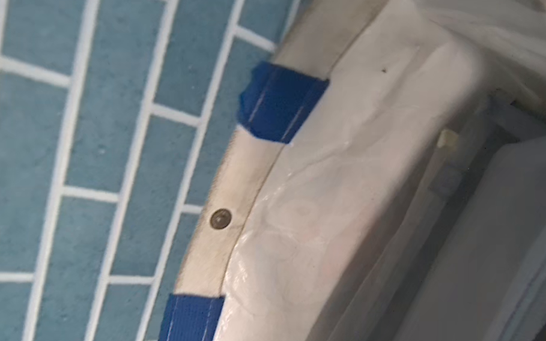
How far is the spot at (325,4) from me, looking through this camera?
7.2 in, roughly.
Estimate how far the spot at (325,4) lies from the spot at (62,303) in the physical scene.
roughly 10.1 in
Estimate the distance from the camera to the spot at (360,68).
It's 8.2 in away.
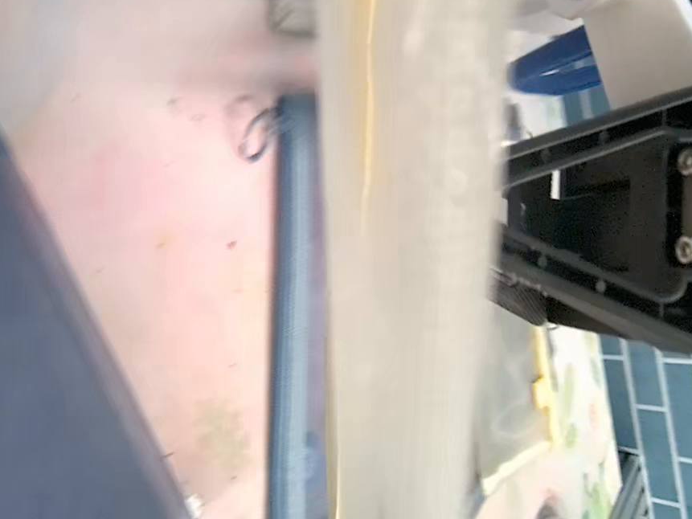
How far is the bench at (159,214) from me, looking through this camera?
9.1 in, roughly.
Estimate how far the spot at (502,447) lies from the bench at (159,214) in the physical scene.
roughly 11.6 in
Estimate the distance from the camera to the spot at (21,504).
It's 7.4 in away.
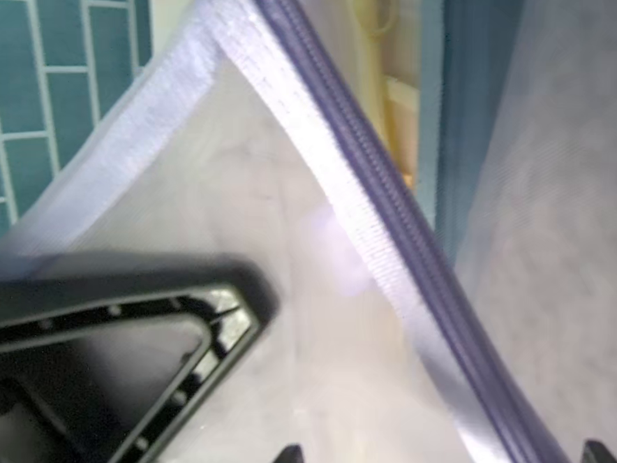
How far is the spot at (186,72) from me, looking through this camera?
3.9 in, roughly.
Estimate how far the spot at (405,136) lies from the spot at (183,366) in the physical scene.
roughly 5.1 in
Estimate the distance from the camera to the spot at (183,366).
It's 5.1 in away.
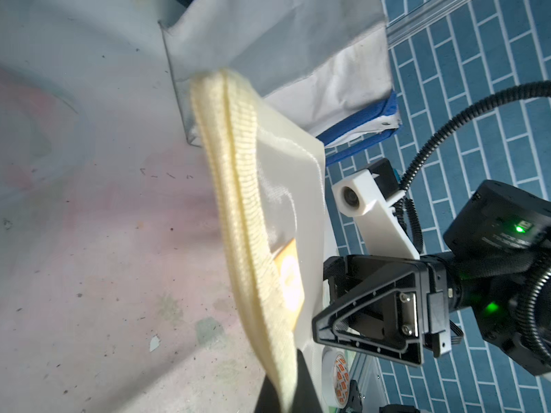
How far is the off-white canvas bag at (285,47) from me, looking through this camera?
9.9 in, roughly.
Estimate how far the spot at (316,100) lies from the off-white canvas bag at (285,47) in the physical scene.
roughly 2.3 in
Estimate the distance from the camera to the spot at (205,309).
It's 10.5 in away.
